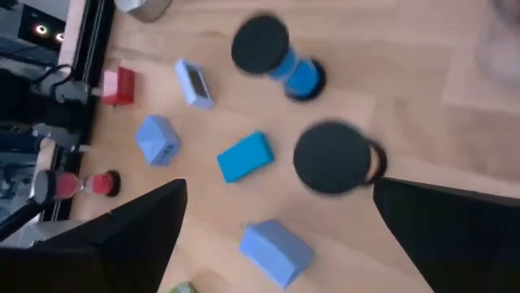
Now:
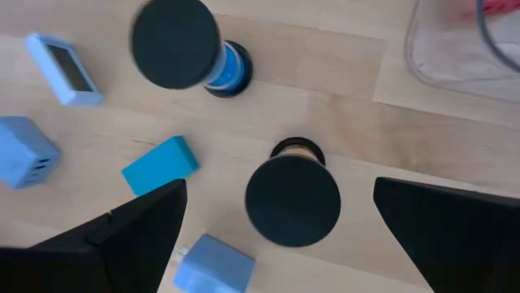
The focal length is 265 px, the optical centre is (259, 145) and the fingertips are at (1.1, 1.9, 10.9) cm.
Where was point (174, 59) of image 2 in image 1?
[256, 54]
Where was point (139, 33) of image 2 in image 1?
[237, 42]
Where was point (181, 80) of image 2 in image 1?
[259, 68]
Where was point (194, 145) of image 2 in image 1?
[272, 140]
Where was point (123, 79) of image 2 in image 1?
[229, 90]
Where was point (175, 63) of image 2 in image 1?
[256, 57]
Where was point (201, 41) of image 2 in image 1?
[275, 41]
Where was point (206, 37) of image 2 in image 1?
[277, 38]
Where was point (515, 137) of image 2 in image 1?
out of view
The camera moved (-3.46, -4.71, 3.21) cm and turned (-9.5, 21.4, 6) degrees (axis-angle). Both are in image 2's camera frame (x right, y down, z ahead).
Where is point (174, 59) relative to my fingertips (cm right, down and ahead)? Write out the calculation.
Match in image 1: (256, 54)
Lens distortion: small
Without the rotation = (256, 54) rotated by (9.5, -21.4, -6) degrees = (133, -3)
Parallax in y = -3 - 59 = -62 px
Pixels from centre = -3 - 145 = -148 px
Depth = (focal length · move down - pixels from centre · move ahead) / parallax = (265 · (-4.71) - (-148) · 3.21) / (-62) = (-1248.15 - (-475.08)) / (-62) = -773.07 / (-62) = 12.5 cm
Right of the camera = (x - centre x) · depth / focal length = (174 - 259) · 12.5 / 265 = -4.0 cm
Down from the camera = (y - centre y) · depth / focal length = (59 - 145) · 12.5 / 265 = -4.1 cm
From the fingertips = (right, down, depth) - fingertips = (-4.0, -4.1, 12.5) - (1.1, 1.9, 10.9) = (-5.1, -6.0, 1.6) cm
Would closing now pinch that exact spot? no
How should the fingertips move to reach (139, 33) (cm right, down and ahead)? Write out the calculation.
Match in image 1: (237, 42)
Lens distortion: small
Without the rotation = (237, 42) rotated by (9.5, -21.4, -6) degrees = (105, -21)
Parallax in y = -21 - 33 = -54 px
Pixels from centre = -21 - 145 = -166 px
Depth = (focal length · move down - pixels from centre · move ahead) / parallax = (265 · (-4.71) - (-166) · 3.21) / (-54) = (-1248.15 - (-532.86)) / (-54) = -715.29 / (-54) = 13.2 cm
Right of the camera = (x - centre x) · depth / focal length = (139 - 259) · 13.2 / 265 = -6.0 cm
Down from the camera = (y - centre y) · depth / focal length = (33 - 145) · 13.2 / 265 = -5.6 cm
From the fingertips = (right, down, depth) - fingertips = (-6.0, -5.6, 13.2) - (1.1, 1.9, 10.9) = (-7.1, -7.5, 2.3) cm
Would closing now pinch that exact spot? no
